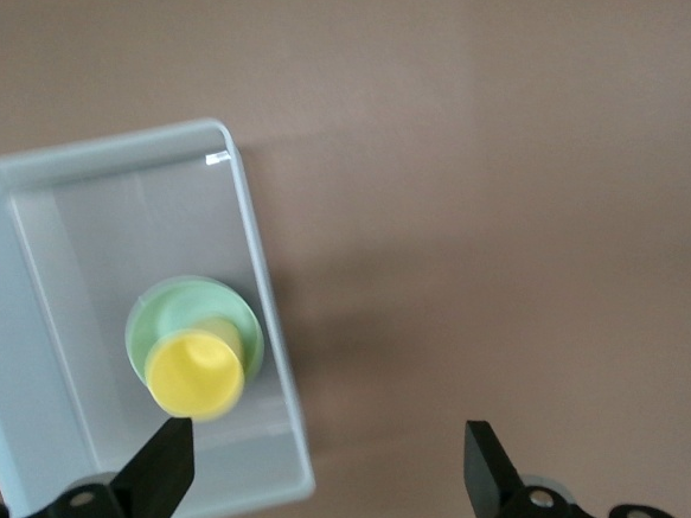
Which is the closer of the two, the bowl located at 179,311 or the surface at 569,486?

Pretty sure it's the bowl located at 179,311.

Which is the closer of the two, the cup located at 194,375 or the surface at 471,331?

Pretty sure it's the cup located at 194,375.

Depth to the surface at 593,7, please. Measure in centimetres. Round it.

44 cm.

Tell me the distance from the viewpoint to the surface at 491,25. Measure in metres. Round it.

It's roughly 0.44 m from the lens.

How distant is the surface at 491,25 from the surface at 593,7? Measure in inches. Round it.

Approximately 4 in.

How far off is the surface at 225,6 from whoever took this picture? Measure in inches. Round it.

I'd say 16 in.

